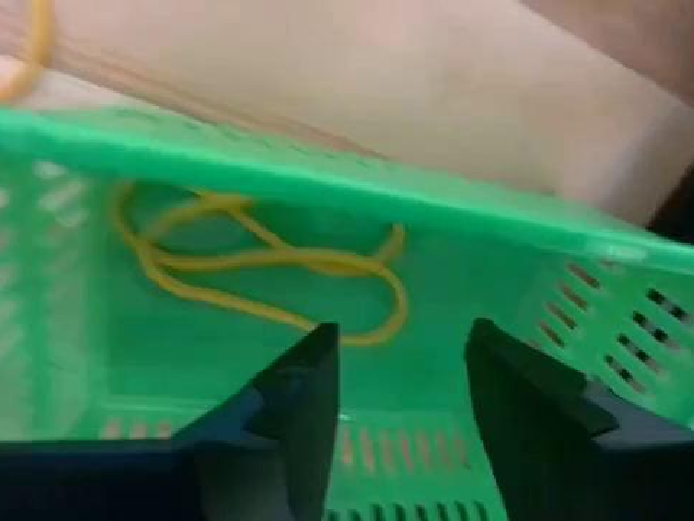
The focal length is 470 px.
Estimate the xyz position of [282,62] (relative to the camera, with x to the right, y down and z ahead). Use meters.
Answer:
(-0.014, -0.044, 0.104)

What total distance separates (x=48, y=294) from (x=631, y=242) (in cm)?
10.9

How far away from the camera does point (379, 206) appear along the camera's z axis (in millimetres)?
60

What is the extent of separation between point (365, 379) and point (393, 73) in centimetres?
9.5

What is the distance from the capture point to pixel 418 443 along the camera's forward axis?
159 millimetres

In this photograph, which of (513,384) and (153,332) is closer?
(513,384)

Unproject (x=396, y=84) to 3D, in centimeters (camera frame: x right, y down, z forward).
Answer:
(1.2, -4.1, 11.0)

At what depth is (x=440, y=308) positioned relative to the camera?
0.145 meters

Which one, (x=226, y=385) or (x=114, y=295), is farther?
(x=226, y=385)

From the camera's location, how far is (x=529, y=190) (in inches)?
5.11

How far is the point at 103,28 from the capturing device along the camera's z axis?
96 mm

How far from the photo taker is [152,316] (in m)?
0.130

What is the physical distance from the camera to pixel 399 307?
0.466 feet

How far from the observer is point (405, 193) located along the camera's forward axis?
61mm

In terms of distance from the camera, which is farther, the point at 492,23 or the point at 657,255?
the point at 492,23

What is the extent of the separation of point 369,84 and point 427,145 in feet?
0.070
